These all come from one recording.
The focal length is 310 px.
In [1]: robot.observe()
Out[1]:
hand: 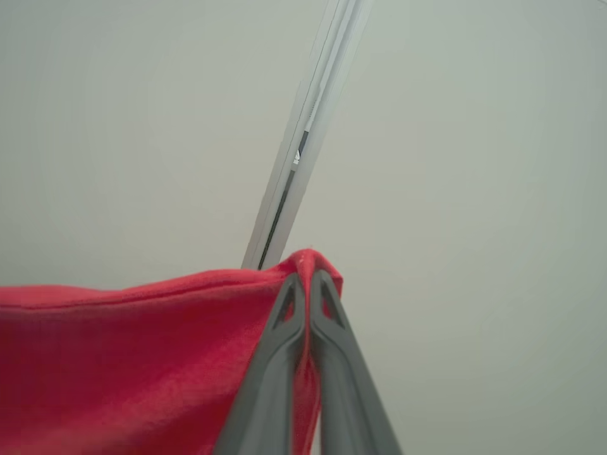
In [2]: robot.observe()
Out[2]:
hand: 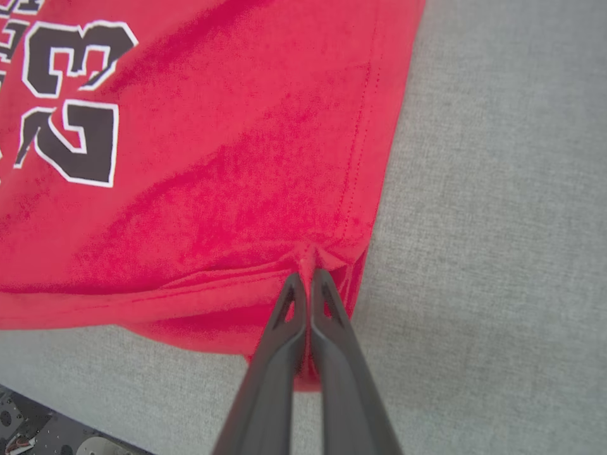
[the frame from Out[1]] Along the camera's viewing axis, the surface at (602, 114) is twenty-three inches out.
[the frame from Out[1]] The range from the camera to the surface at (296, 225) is twenty-six inches.
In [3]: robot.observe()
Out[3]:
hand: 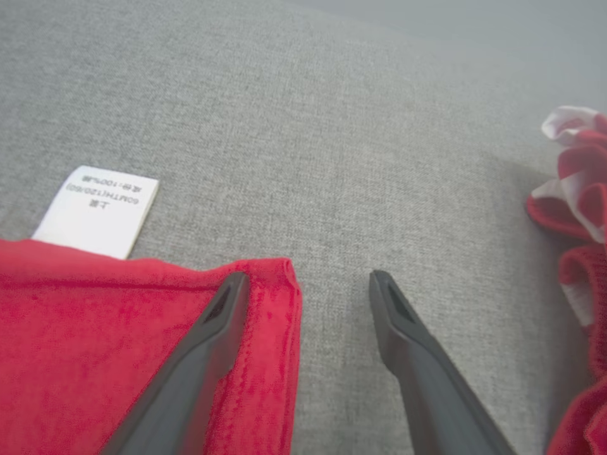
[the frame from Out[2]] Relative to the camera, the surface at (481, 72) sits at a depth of five inches.
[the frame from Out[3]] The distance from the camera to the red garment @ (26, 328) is three inches.
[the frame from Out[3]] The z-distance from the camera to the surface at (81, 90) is five inches.
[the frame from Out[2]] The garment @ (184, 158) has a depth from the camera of six inches.
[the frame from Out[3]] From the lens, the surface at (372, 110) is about six inches away.
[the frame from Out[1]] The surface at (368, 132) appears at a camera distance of twenty-five inches.
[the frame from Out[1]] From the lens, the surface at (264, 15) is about twenty-five inches away.
